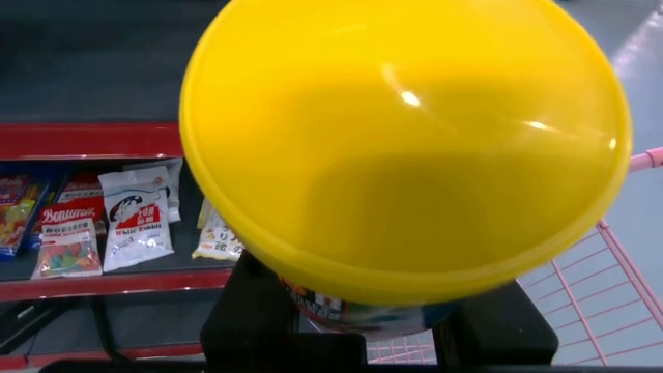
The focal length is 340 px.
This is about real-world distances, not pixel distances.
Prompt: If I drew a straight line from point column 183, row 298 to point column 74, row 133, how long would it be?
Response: 32.5 inches

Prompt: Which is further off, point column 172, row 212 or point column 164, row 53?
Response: point column 172, row 212

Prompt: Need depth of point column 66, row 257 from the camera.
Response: 27.5 inches

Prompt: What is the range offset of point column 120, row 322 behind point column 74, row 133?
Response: 26.0 inches

